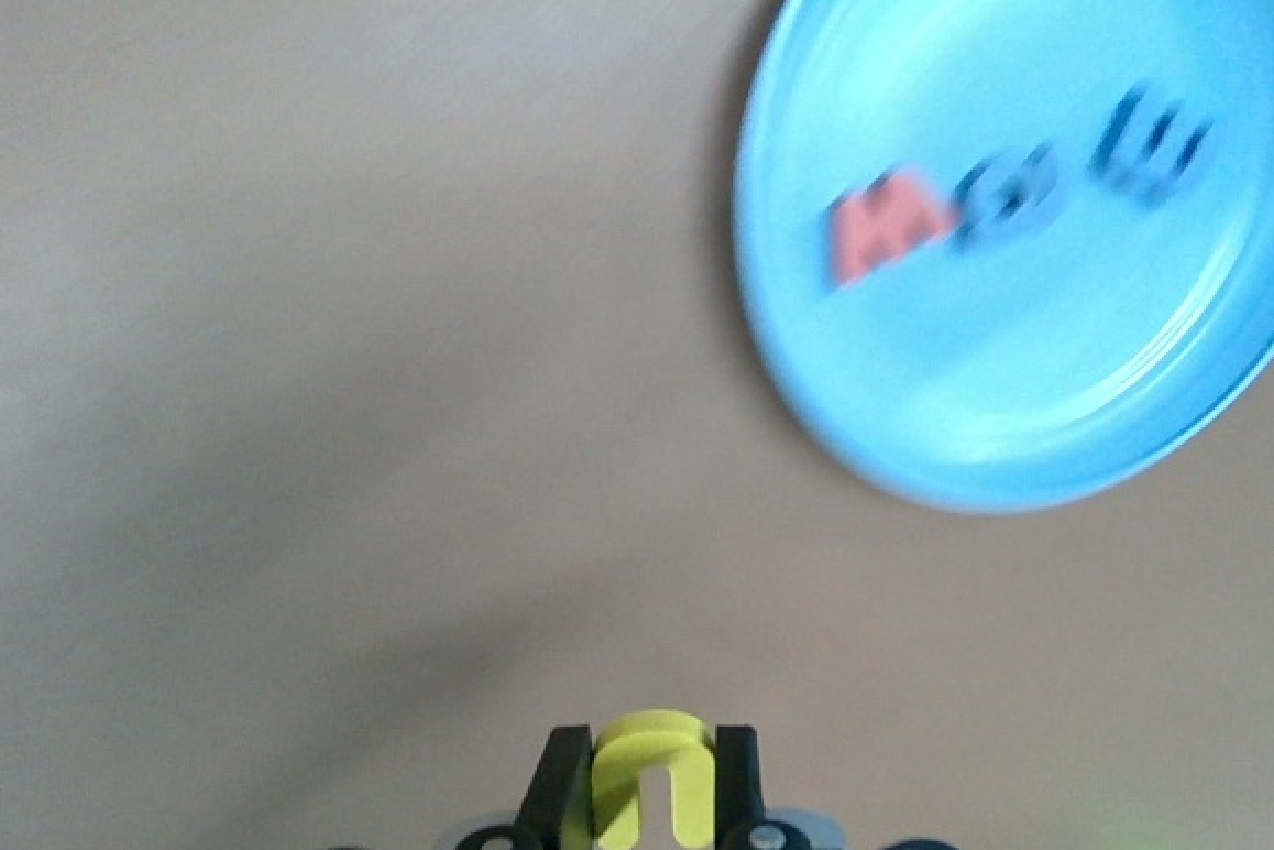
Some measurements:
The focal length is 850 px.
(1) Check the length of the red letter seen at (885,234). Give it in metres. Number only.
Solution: 0.03
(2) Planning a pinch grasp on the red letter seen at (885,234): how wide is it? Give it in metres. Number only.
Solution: 0.02
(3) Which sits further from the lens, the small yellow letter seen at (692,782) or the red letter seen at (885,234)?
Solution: red letter
